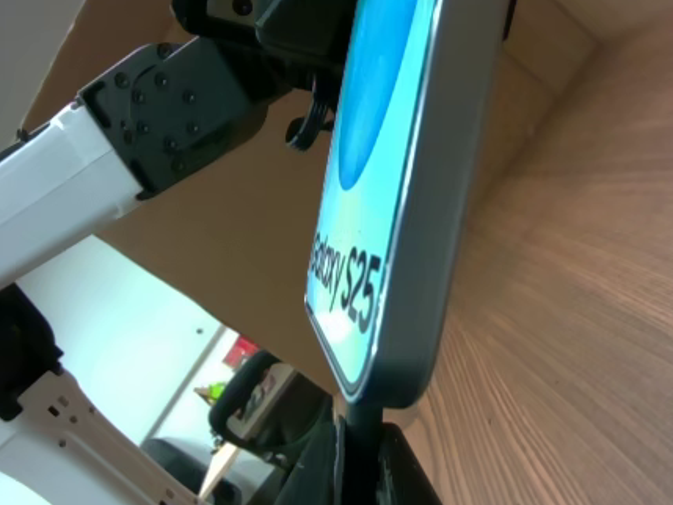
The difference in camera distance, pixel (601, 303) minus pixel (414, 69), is 0.372 m.
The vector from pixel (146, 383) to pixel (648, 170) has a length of 2.361 m.
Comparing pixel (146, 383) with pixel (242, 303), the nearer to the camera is pixel (242, 303).
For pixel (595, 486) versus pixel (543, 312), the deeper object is pixel (543, 312).
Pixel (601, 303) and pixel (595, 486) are 0.164 m apart.
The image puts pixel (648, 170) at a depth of 0.484 m.
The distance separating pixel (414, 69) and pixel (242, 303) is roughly 0.901 m.
